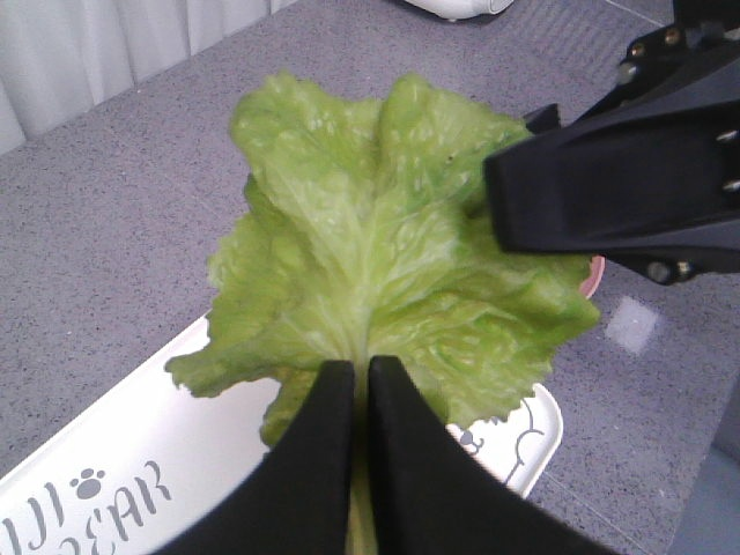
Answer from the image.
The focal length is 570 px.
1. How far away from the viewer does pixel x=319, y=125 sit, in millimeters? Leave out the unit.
154
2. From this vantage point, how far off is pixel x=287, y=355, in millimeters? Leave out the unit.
131
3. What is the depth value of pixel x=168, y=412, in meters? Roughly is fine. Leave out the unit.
0.41
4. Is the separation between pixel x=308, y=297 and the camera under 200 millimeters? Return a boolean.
true
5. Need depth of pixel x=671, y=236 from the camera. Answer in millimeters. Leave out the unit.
131
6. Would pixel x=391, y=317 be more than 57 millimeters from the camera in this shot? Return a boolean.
true
